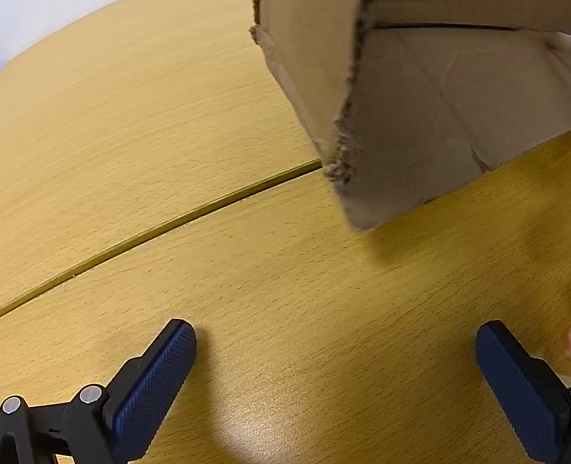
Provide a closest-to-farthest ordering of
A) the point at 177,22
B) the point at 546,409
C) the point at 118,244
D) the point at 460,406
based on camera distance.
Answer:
the point at 546,409
the point at 460,406
the point at 118,244
the point at 177,22

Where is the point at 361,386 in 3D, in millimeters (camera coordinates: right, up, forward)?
(26, -56, 108)

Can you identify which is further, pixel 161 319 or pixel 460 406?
pixel 161 319

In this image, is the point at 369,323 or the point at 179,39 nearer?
the point at 369,323

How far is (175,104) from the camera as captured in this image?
231 mm

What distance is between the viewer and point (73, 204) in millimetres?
184

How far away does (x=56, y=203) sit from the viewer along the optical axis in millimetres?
187

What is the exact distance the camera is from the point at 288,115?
0.20m

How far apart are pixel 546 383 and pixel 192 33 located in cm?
41.5

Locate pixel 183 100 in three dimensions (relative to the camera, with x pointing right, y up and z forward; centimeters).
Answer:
(-8.0, 9.8, 23.2)

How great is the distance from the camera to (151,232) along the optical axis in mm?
161

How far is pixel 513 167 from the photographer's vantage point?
0.16 metres

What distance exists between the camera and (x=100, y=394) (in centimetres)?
7.1

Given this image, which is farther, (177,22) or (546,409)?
(177,22)

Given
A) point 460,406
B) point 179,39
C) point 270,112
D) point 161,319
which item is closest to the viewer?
point 460,406

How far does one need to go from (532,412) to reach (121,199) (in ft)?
0.68

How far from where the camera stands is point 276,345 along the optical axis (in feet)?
0.40

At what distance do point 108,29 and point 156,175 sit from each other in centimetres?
45.2

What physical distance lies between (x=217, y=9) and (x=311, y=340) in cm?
44.0

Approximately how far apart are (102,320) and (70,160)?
14.5 cm

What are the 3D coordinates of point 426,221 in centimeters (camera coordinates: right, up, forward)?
(6.5, 0.5, 14.5)

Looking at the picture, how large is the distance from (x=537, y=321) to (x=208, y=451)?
141 millimetres

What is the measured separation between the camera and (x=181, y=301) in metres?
0.14
